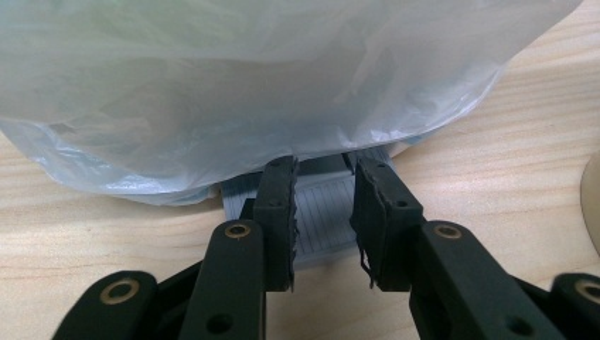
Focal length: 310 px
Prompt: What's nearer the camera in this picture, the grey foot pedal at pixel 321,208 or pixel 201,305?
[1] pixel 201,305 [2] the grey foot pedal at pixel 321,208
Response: 1

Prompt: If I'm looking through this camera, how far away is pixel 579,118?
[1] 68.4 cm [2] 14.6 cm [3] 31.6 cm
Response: 2

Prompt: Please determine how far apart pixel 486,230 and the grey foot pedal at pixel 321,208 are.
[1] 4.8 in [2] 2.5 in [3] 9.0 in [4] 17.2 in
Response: 2

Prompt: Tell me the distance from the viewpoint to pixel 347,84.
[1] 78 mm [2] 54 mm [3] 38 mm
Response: 1

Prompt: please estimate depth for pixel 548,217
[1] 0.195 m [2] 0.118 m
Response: 2

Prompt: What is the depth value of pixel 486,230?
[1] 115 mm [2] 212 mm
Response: 1

